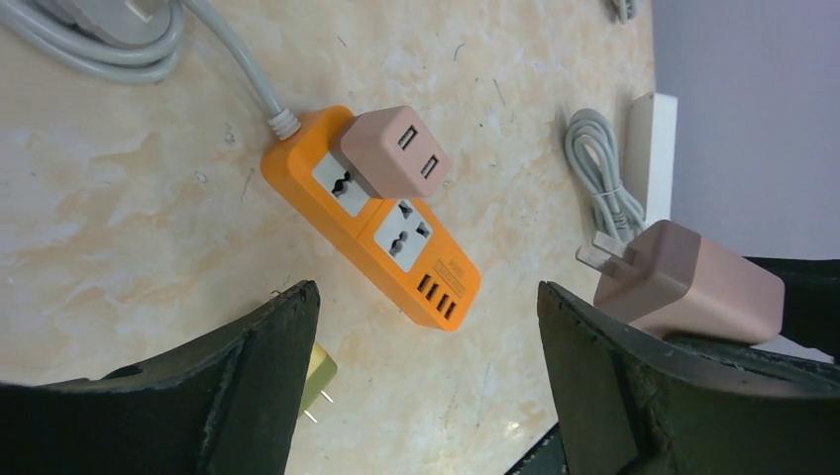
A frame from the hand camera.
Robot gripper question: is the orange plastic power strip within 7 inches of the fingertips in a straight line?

yep

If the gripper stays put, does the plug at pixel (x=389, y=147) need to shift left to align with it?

nope

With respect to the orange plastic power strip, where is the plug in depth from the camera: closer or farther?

closer

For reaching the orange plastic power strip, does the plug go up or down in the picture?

down

